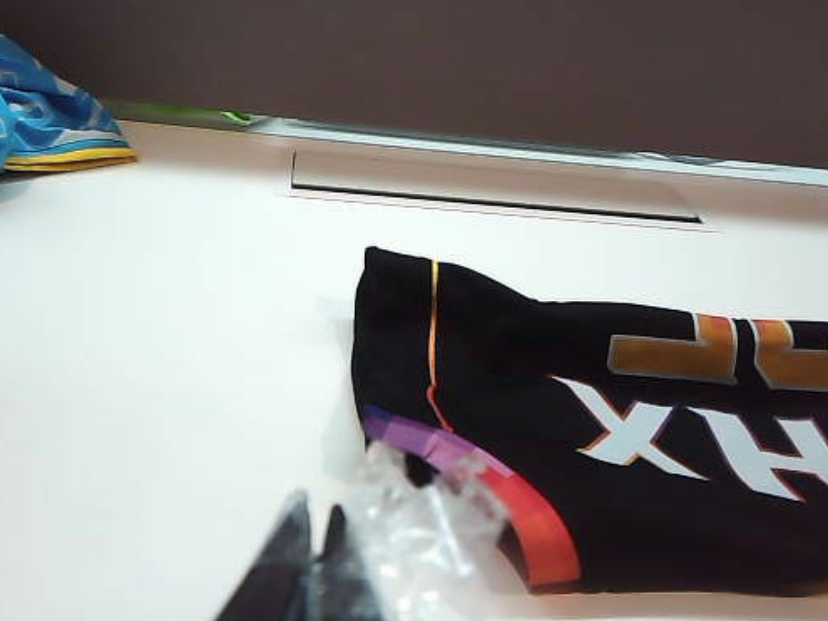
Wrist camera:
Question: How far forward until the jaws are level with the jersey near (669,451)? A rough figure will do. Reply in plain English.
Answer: About 22cm.

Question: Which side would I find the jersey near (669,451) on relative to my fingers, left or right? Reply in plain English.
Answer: From what I can see, right.

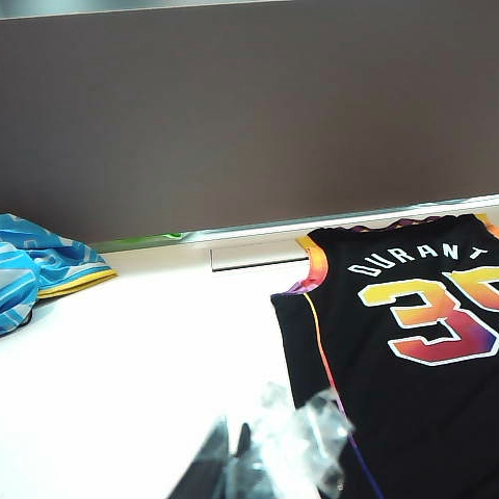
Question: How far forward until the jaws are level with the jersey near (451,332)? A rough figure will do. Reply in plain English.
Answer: About 31cm.

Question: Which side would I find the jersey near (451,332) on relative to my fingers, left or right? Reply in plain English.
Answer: From what I can see, right.

